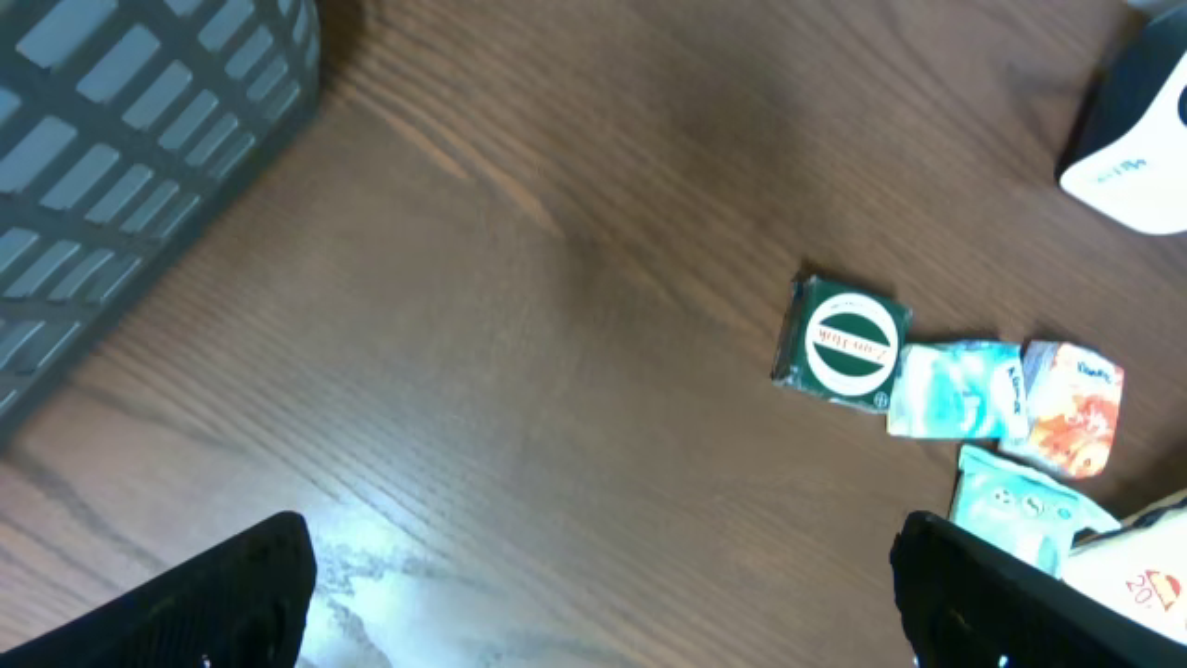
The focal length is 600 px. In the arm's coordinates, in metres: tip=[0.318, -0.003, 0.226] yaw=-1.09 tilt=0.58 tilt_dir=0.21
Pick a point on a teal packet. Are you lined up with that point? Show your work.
Teal packet: at (957, 398)
Going straight down, the gripper lands at: (519, 441)
Offset right in the image ≈ 0.239 m
Offset up in the image ≈ 0.026 m
Image right, in the arm's axes = (cos(yaw), sin(yaw)) = (cos(-1.09), sin(-1.09)) = (0.462, -0.887)
Image up, in the arm's axes = (-sin(yaw), cos(yaw)) = (0.887, 0.462)
Move = offset right * image right + offset up * image up = 0.239 * (0.462, -0.887) + 0.026 * (0.887, 0.462) = (0.133, -0.200) m
Target = tip + move = (0.318, -0.003) + (0.133, -0.200) = (0.451, -0.203) m
Length of the move = sqrt(0.133^2 + (-0.200)^2) = 0.240 m
Lined up (within 0.02 m)? 0.240 >= 0.02, so no
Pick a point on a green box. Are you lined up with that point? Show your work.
Green box: at (842, 336)
Going straight down, the gripper lands at: (519, 441)
Offset right in the image ≈ 0.173 m
Offset up in the image ≈ 0.059 m
Image right, in the arm's axes = (cos(yaw), sin(yaw)) = (cos(-1.09), sin(-1.09)) = (0.462, -0.887)
Image up, in the arm's axes = (-sin(yaw), cos(yaw)) = (0.887, 0.462)
Move = offset right * image right + offset up * image up = 0.173 * (0.462, -0.887) + 0.059 * (0.887, 0.462) = (0.132, -0.126) m
Target = tip + move = (0.318, -0.003) + (0.132, -0.126) = (0.450, -0.129) m
Length of the move = sqrt(0.132^2 + (-0.126)^2) = 0.182 m
Lined up (within 0.02 m)? 0.182 >= 0.02, so no
